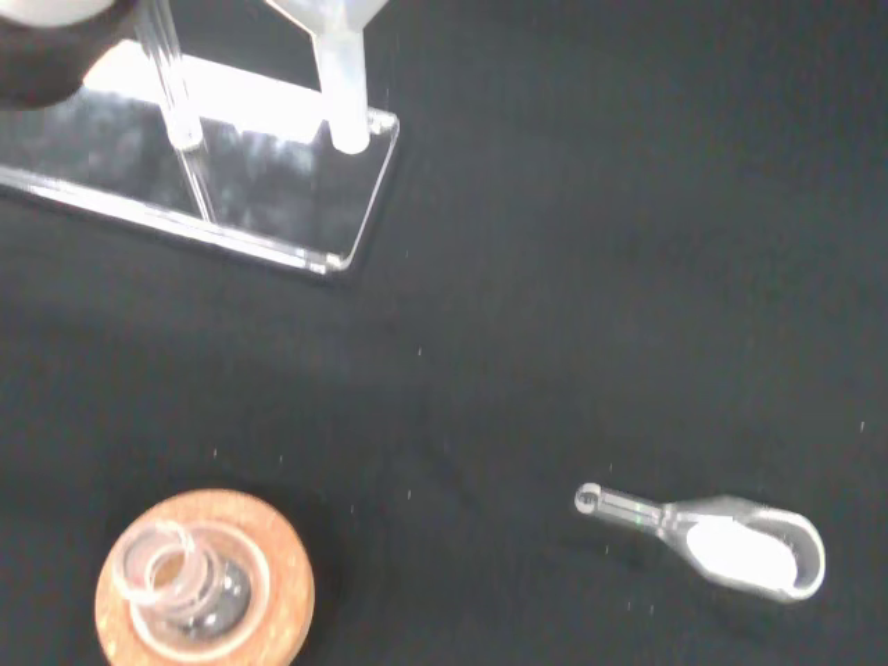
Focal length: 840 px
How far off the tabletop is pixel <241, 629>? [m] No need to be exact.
It's 0.03 metres up.

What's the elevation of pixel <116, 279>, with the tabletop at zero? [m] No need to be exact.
It's 0.00 metres up.

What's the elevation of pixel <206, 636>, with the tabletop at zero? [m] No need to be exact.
Its height is 0.03 metres.

